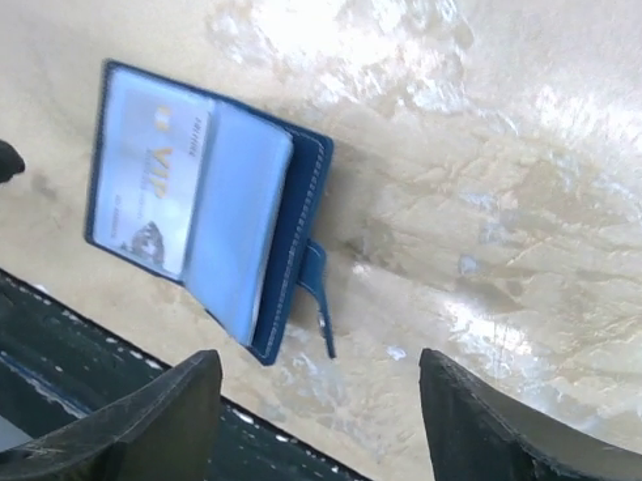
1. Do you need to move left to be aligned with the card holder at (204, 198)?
Yes.
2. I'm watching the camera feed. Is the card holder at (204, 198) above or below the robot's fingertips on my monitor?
Above.
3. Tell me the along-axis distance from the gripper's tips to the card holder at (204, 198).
Approximately 11.9 cm.
